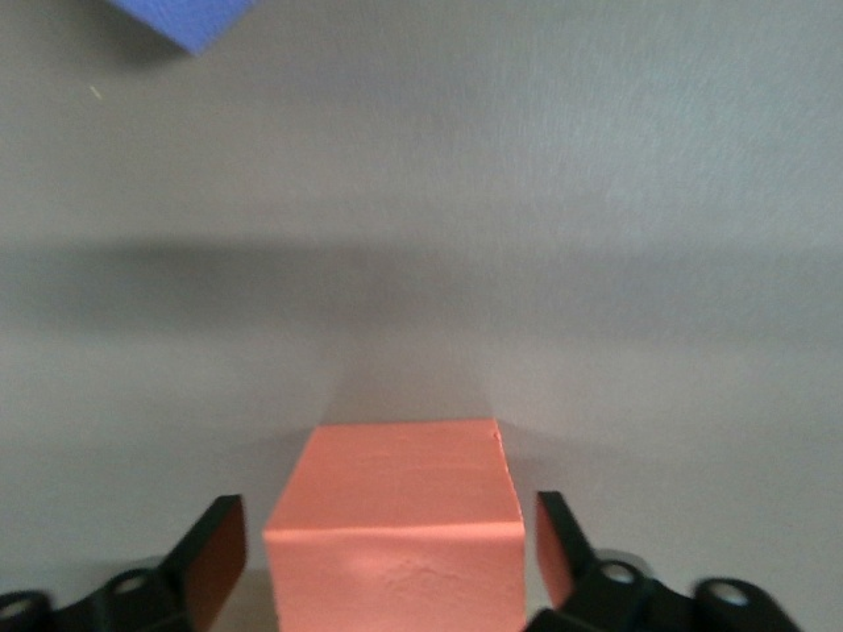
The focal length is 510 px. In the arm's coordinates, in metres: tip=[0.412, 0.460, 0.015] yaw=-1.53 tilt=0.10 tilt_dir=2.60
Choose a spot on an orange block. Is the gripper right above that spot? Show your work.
Orange block: pixel (395, 527)
Spot straight below the gripper: (391, 503)
Error right in the image ~ 0.006 m
Error up in the image ~ 0.021 m, ignoring height (the point only appears below the landing spot because of the viewpoint)
Image right, in the arm's axes = (cos(yaw), sin(yaw)) = (cos(-1.53), sin(-1.53)) = (0.041, -0.999)
Image up, in the arm's axes = (-sin(yaw), cos(yaw)) = (0.999, 0.041)
Move = error right * image right + error up * image up = 0.006 * (0.041, -0.999) + 0.021 * (0.999, 0.041) = (0.021, -0.005) m
Target = tip + move = (0.412, 0.460) + (0.021, -0.005) = (0.433, 0.455) m
Length of the move = sqrt(0.021**2 + (-0.005)**2) = 0.022 m
Lined up (within 0.02 m)? 0.022 >= 0.02, so no
